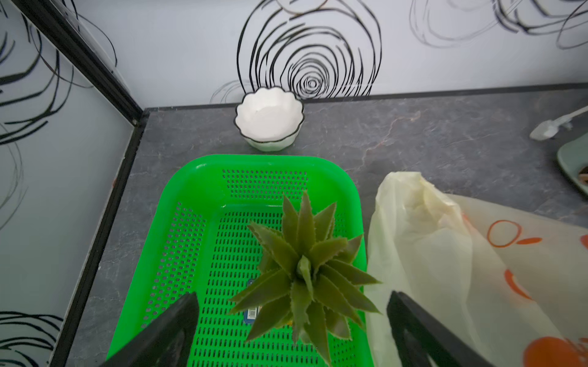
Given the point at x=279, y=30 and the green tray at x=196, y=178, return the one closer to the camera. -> The green tray at x=196, y=178
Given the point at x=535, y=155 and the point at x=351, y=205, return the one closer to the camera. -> The point at x=351, y=205
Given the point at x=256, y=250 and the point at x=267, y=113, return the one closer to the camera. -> The point at x=256, y=250
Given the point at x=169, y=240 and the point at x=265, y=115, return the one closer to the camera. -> The point at x=169, y=240
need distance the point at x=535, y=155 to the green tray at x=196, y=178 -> 63.0 cm
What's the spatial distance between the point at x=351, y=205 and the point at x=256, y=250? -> 16.7 cm
